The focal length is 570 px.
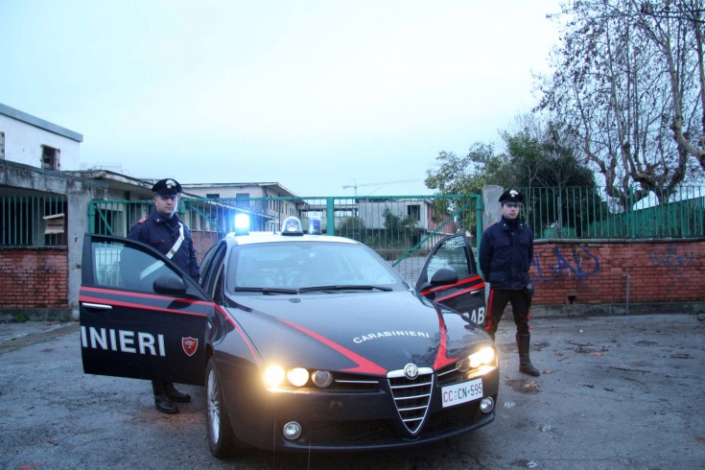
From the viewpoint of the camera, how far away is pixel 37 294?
1020 centimetres

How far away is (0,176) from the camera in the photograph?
33.2 ft

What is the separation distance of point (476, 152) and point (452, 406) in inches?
1157

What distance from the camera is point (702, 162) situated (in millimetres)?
11273

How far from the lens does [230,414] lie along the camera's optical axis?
3193mm

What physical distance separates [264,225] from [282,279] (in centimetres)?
608

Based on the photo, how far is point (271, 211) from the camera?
9.97m

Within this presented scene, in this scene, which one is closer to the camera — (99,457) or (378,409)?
(378,409)

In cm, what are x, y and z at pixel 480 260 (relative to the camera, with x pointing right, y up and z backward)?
(131, -26, -582)

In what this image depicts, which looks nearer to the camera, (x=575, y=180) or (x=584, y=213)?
(x=584, y=213)

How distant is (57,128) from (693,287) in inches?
1026

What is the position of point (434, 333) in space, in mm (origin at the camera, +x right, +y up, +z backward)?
(495, -597, -3441)

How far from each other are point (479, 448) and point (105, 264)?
420 centimetres

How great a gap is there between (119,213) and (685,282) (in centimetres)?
1008

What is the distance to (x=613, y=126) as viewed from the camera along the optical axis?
48.9ft

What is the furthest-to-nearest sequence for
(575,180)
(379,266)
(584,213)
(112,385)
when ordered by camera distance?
(575,180) > (584,213) > (112,385) > (379,266)

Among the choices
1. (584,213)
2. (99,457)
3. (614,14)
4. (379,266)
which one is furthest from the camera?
(614,14)

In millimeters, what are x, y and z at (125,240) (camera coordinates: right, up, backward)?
(-1753, -41, -4371)

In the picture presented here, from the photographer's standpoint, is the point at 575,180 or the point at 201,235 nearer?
the point at 201,235

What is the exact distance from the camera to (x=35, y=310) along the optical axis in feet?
33.4

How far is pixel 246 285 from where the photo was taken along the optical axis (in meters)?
4.09

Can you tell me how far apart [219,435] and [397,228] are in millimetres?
6364

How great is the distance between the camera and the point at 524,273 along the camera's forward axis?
564 cm
